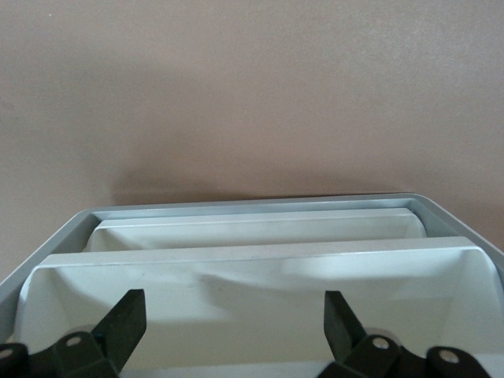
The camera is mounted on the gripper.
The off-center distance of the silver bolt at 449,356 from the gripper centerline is 7.1 cm to the right.
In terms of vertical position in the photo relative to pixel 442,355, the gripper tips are further up.
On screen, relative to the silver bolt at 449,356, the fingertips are higher.
